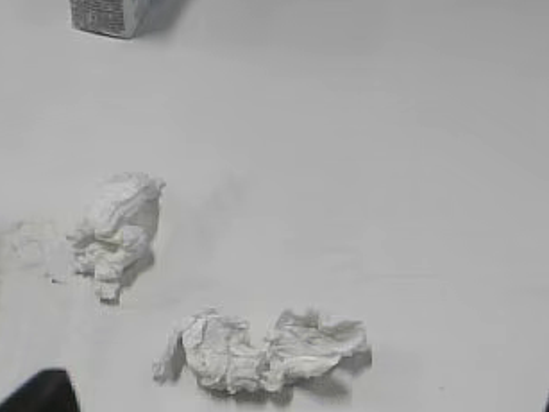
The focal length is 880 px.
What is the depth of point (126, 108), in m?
0.520
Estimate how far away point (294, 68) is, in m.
0.556
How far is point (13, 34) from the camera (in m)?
0.556
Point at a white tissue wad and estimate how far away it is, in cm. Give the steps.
Location: (306, 344)
Endpoints: (165, 351), (367, 351)
Span in the image = 367 - 165 = 202 px
True span: about 9.5 cm
Distance = focal length * true span / span in the image = 880 * 9.5 / 202 = 41.4 cm
